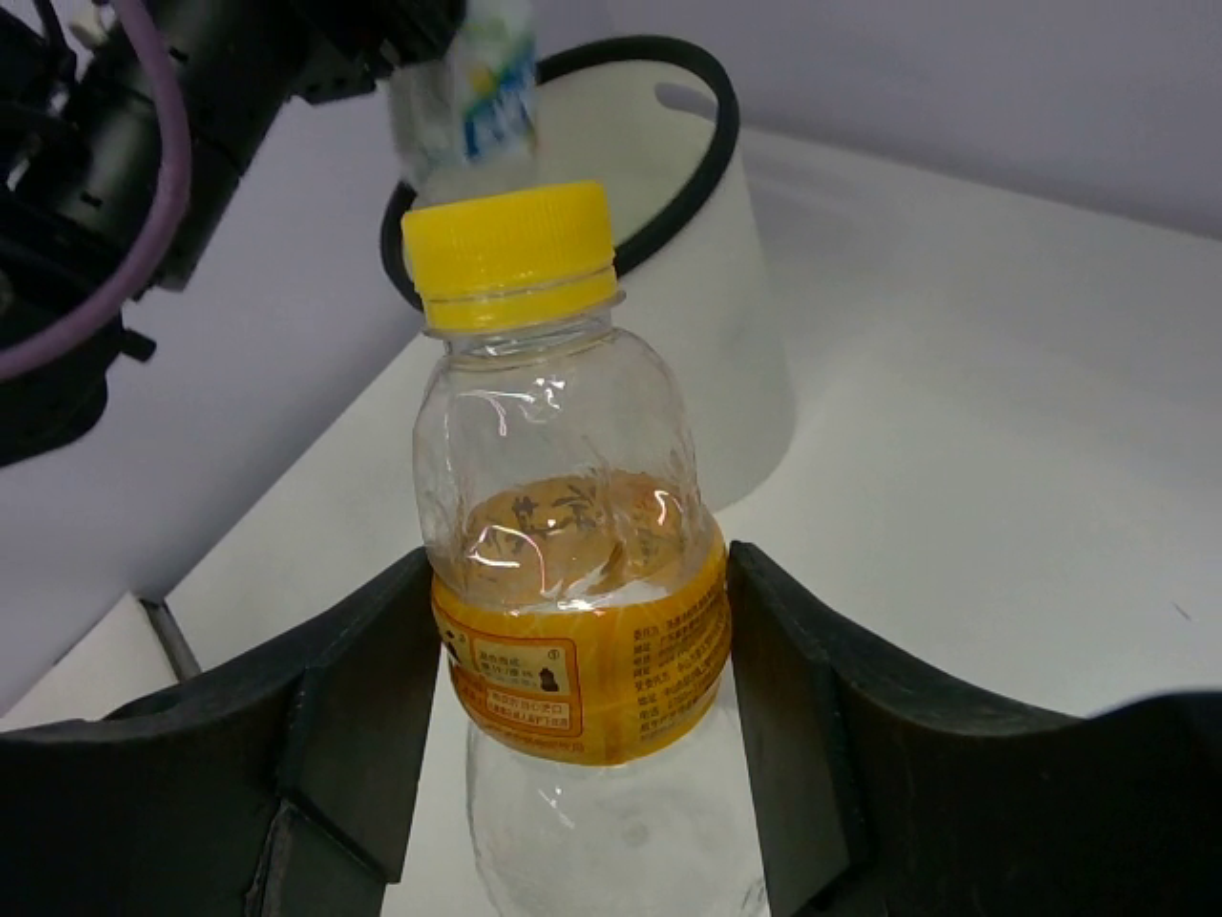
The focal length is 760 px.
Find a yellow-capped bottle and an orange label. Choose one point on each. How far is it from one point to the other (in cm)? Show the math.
Yellow-capped bottle: at (575, 543), depth ≈ 11.2 cm
Orange label: at (600, 686), depth ≈ 11.0 cm
Difference across the image ≈ 2.1 cm
Depth difference = 11.2 - 11.0 = 0.2 cm
Distance = sqrt(difference across the image^2 + depth difference^2) = sqrt(2.1^2 + 0.2^2) = 2.1 cm
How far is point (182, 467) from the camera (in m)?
0.695
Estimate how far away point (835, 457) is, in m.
0.503
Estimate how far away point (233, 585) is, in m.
0.668
